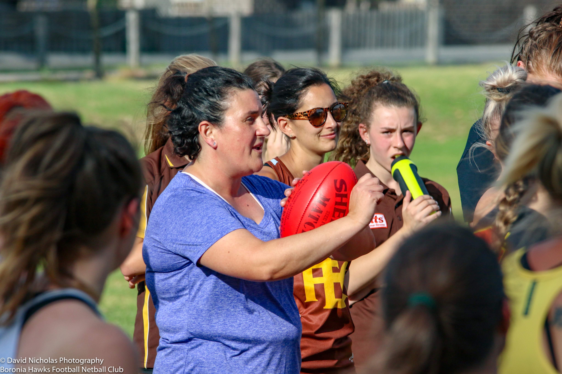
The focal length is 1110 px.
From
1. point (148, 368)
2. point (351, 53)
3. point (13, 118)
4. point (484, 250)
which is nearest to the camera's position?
point (484, 250)

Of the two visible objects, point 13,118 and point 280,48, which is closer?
point 13,118

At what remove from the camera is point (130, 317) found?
12.4 m

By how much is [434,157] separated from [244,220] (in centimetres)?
2603

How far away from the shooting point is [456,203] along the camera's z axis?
18.8m

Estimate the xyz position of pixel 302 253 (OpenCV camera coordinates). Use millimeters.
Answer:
(94, 291, 4848)

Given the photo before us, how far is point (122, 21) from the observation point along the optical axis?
49437 millimetres

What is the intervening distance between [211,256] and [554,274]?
1877 millimetres

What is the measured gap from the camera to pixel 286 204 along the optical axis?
6000 mm

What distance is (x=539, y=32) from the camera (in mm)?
7031

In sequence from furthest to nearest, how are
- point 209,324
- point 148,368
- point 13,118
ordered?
point 148,368, point 209,324, point 13,118

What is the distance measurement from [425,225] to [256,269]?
851 millimetres

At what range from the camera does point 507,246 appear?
13.3 ft

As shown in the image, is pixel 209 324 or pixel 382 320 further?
pixel 209 324

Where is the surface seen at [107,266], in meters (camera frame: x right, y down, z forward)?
(-0.58, 0.27, 3.69)

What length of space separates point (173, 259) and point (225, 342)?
45 cm

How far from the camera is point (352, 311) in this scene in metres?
6.92

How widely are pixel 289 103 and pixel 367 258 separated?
5.12ft

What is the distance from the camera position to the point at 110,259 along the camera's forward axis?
3.72m

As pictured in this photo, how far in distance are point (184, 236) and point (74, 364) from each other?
5.94 ft

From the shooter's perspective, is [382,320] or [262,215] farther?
[262,215]

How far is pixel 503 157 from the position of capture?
4641mm

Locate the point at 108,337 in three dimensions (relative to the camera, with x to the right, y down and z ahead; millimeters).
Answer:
(-501, 439, 3211)
